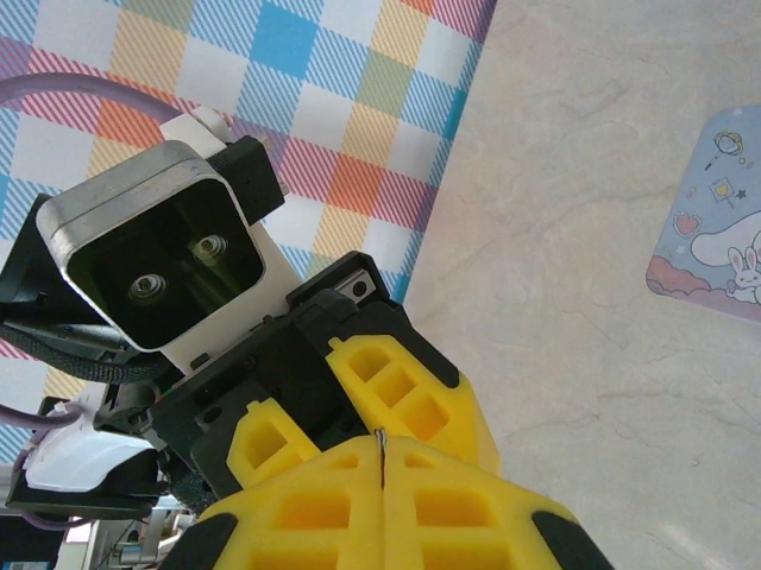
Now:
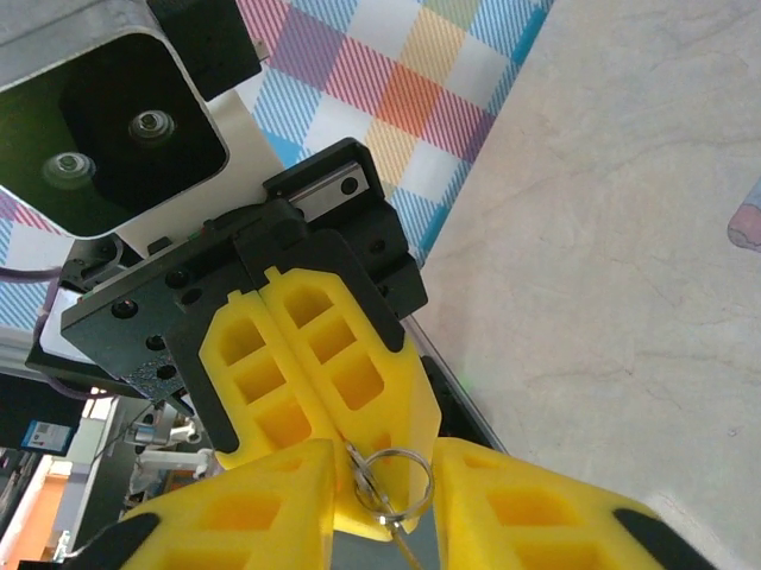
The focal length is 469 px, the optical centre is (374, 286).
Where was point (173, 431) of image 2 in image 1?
[161, 544]
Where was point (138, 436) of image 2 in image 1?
[123, 557]
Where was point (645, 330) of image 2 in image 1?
[602, 374]
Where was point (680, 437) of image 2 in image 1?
[653, 473]
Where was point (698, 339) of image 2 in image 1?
[648, 376]
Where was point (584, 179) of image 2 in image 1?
[524, 239]
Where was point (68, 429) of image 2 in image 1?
[46, 564]
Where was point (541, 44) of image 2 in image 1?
[466, 122]
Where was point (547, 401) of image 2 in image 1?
[529, 455]
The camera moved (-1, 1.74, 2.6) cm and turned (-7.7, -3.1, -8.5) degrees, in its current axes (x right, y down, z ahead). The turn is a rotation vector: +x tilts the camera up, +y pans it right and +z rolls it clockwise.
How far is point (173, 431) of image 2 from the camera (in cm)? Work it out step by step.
Match in image 1: (161, 544)
Lens distortion: small
Without the rotation = (161, 544) rotated by (7.7, 3.1, 8.5) degrees = (173, 433)
Disparity in y = 433 - 431 = 2 px, too small to triangulate
Depth ≈ 130.6 cm
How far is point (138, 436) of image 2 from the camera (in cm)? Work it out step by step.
Match in image 1: (123, 557)
Lens distortion: small
Without the rotation = (123, 557) rotated by (7.7, 3.1, 8.5) degrees = (139, 439)
Disparity in y = 439 - 436 = 3 px, too small to triangulate
Depth ≈ 97.7 cm
